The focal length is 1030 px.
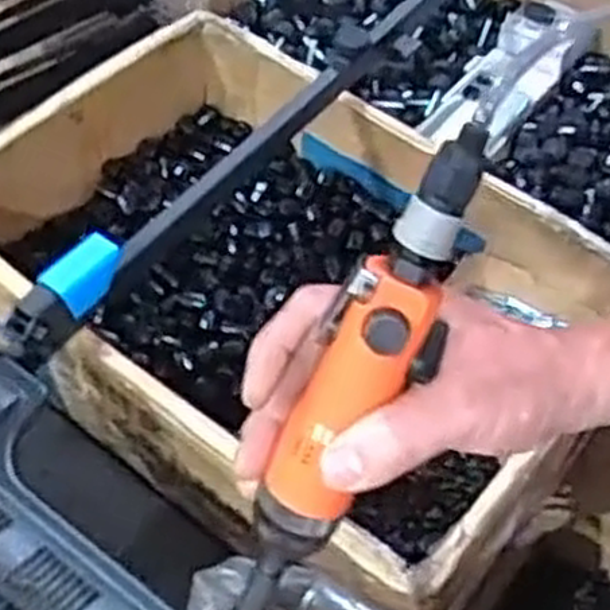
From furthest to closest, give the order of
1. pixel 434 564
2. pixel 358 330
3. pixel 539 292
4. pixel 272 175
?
pixel 272 175 > pixel 539 292 > pixel 434 564 > pixel 358 330

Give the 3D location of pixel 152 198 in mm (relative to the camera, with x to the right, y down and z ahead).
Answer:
(-147, -105, 1013)

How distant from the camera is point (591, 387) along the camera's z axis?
474 mm

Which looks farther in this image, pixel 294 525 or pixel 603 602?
pixel 603 602

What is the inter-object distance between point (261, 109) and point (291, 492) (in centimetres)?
66.7

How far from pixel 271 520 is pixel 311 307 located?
0.310 feet

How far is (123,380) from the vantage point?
781 mm

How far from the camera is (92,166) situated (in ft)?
3.262

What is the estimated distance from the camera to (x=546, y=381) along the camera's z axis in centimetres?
45.7

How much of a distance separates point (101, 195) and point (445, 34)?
42.5 centimetres

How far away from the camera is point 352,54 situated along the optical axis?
34.86 inches

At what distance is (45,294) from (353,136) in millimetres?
363

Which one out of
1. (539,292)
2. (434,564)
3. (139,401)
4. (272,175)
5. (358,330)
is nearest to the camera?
(358,330)

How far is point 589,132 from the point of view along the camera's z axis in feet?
3.415

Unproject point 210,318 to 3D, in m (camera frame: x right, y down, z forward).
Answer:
(-0.085, 0.010, 0.964)

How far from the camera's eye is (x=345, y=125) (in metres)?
0.970

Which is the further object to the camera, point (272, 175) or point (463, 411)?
point (272, 175)

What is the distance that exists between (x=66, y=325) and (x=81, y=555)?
0.164 meters

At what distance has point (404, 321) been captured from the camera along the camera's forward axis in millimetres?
432

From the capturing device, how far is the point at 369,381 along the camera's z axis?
0.444m

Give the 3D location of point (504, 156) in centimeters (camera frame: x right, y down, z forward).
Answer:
(20.6, -15.2, 104.3)

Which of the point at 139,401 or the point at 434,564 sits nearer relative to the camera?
the point at 434,564

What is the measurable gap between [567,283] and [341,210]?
23.9 cm
